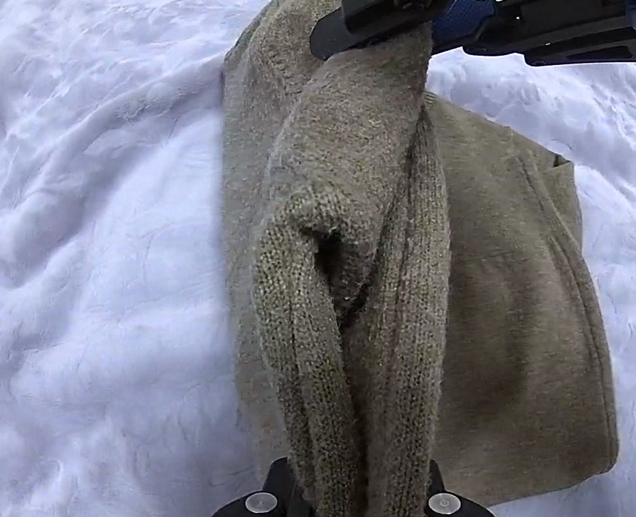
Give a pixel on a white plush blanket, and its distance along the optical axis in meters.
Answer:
(19,263), 0.219 meters

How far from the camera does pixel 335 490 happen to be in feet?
0.245

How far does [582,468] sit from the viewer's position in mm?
210

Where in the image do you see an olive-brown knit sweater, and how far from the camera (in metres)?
(517, 297), 0.238 metres

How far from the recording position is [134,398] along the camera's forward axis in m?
0.203

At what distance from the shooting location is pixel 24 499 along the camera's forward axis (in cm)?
16.5

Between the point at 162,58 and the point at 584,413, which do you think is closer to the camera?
the point at 584,413

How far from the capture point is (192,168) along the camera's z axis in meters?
0.257

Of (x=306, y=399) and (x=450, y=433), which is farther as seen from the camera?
(x=450, y=433)

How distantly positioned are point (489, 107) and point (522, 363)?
0.205m

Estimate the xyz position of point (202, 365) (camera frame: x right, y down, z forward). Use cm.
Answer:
(-6.5, 5.8, 21.6)

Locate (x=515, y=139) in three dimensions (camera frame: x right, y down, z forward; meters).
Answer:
(0.155, -0.101, 0.294)

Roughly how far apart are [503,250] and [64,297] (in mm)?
281

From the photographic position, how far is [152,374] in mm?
209

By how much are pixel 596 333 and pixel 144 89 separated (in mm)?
377

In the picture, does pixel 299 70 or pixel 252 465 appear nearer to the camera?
pixel 299 70

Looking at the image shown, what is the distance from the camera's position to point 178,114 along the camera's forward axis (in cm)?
26.8

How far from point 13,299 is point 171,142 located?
0.147 m

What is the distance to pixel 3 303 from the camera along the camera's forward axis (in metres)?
0.206
